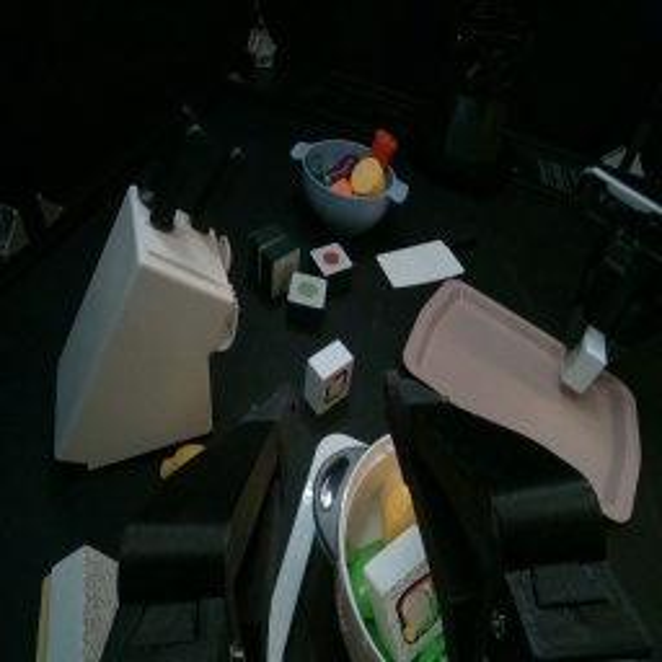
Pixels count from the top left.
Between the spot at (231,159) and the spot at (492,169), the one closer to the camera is the spot at (231,159).
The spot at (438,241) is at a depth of 600 millimeters.
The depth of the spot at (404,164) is 723 millimeters.
